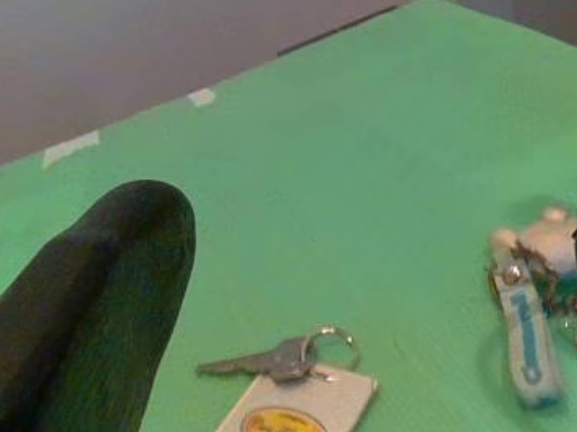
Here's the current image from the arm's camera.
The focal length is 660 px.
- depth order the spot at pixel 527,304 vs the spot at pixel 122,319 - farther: the spot at pixel 527,304
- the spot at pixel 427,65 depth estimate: 483 mm
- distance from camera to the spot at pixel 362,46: 549 mm
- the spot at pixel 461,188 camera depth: 349 mm
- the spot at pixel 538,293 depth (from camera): 263 mm
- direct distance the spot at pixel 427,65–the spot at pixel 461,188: 167 mm
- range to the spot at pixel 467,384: 251 mm
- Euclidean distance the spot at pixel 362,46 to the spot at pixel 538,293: 340 mm
